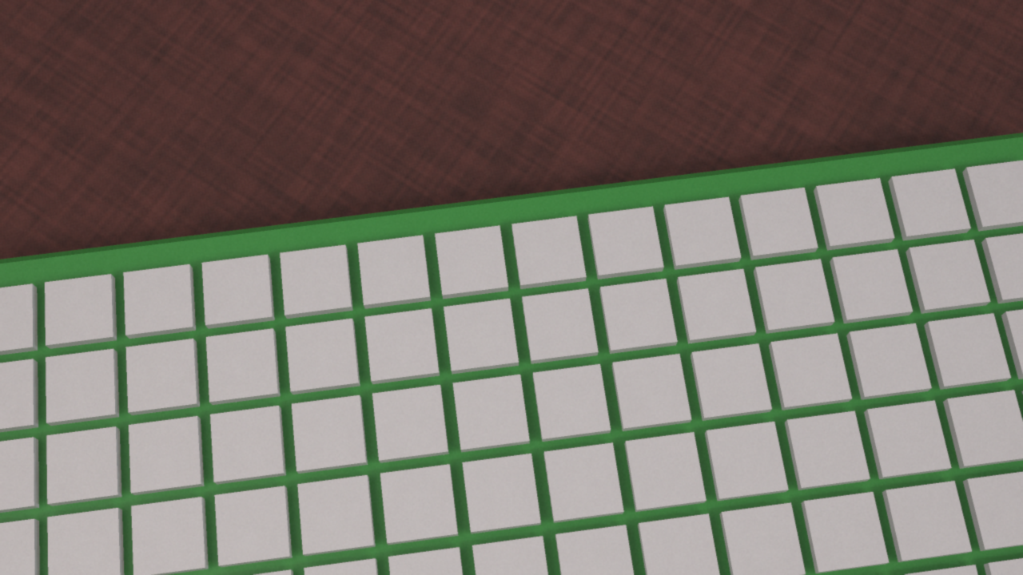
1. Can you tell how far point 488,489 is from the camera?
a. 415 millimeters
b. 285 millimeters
b. 285 millimeters
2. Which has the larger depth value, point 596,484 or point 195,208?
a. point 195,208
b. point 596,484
a. point 195,208
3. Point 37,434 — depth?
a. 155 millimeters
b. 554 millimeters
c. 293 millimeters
c. 293 millimeters
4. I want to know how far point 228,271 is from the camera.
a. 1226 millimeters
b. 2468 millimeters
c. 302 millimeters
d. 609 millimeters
c. 302 millimeters
